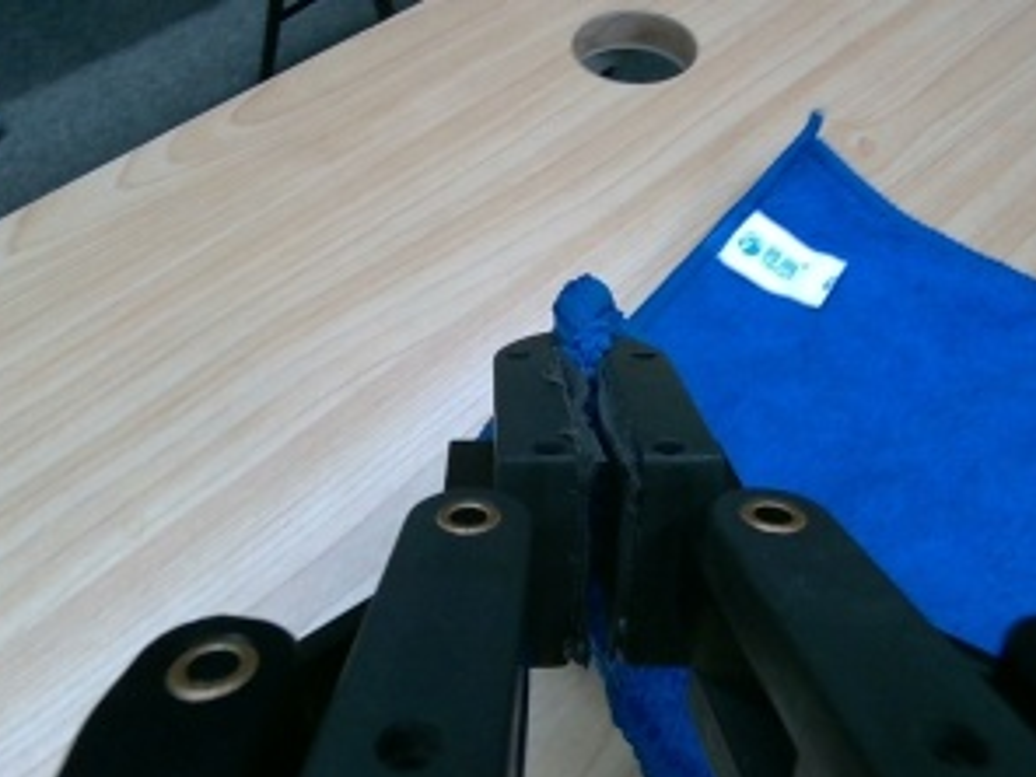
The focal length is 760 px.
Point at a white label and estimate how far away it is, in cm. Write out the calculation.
Position in the image: (782, 260)
Edge pixels: (737, 235), (830, 292)
Apparent span = √((830 − 737)² + (292 − 235)²) = 109 px
True span ≈ 3.2 cm
Distance from the camera = focal length × true span / apparent span = 760 × 3.2 / 109 = 22.3 cm
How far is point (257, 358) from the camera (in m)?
0.222
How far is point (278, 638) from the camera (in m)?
0.064
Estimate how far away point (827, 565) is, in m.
0.070
